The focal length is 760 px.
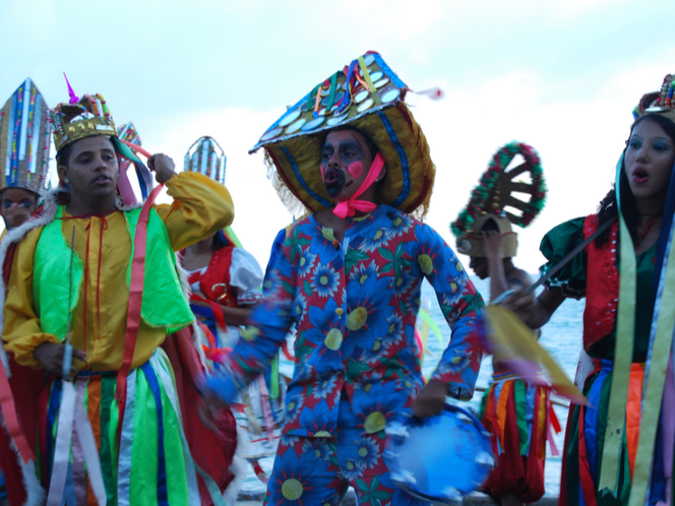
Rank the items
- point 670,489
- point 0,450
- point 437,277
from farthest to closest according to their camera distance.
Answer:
point 0,450 → point 437,277 → point 670,489

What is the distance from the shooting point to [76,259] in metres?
3.30

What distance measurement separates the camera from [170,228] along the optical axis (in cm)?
349

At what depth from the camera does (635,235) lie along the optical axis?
264cm

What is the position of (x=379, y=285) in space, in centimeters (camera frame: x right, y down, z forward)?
(15, 11, 270)

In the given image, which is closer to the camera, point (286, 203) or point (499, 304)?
point (499, 304)

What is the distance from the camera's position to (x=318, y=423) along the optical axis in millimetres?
2603

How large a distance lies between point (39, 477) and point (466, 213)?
2093mm

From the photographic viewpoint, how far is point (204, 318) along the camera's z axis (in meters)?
5.18

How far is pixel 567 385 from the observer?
2.31 meters

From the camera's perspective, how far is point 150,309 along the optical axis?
3.26m

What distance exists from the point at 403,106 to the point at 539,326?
975mm

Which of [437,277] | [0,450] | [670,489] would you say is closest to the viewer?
[670,489]

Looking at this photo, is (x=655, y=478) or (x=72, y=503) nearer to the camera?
(x=655, y=478)

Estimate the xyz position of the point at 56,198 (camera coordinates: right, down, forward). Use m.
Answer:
(-1.31, -0.25, 3.54)

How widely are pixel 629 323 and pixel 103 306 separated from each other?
6.84 feet

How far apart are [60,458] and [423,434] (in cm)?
161

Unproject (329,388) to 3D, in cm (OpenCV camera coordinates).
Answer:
(-3, 47, 264)

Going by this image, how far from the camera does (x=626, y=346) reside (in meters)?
2.44

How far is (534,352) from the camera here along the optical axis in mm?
2384

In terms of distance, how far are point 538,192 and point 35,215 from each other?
228 cm

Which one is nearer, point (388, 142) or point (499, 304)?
point (499, 304)

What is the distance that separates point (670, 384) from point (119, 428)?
2126mm
